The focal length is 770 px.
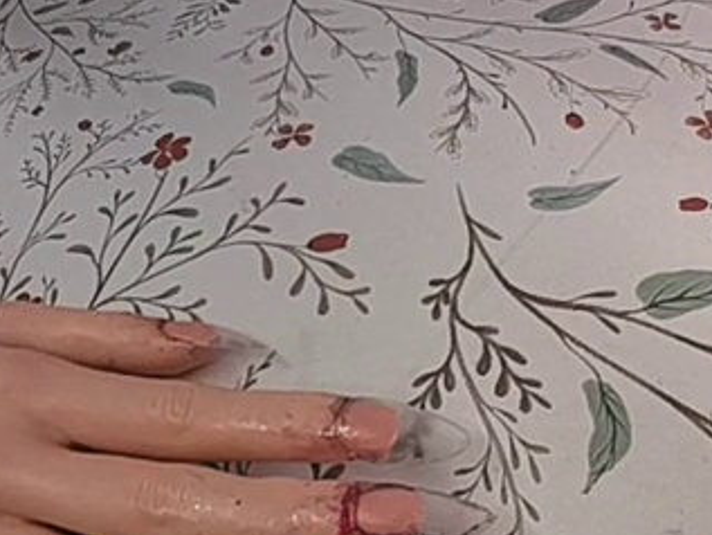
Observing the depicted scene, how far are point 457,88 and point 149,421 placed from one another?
0.154m

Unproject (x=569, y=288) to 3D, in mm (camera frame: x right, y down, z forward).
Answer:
(52, 5, 182)

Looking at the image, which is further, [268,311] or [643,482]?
[268,311]

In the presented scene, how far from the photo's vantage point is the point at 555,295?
0.597 feet

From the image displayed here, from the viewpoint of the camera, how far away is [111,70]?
1.027ft

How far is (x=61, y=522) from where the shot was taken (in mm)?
139

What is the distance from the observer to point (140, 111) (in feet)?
0.929

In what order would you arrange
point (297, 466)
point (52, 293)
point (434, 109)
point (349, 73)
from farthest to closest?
point (349, 73) > point (434, 109) > point (52, 293) > point (297, 466)

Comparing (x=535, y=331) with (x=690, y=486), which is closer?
(x=690, y=486)

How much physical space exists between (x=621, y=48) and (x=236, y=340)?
0.163 m

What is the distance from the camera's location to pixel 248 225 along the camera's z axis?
22.3 cm

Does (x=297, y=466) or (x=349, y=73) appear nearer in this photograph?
(x=297, y=466)

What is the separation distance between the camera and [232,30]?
0.313m

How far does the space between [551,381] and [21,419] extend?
11.6 centimetres

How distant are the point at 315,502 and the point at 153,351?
66 mm

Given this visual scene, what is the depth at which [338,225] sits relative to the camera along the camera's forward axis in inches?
8.46

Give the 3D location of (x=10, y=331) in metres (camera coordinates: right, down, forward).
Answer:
(-0.086, 0.016, 0.176)

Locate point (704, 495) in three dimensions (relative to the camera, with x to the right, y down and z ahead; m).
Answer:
(0.070, 0.046, 0.139)

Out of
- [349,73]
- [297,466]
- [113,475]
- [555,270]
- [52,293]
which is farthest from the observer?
[349,73]

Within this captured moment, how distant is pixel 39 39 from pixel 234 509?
31.3 centimetres

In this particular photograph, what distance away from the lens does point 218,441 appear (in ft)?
0.486

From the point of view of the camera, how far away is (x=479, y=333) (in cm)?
17.9

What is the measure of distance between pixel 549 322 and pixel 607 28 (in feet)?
0.444
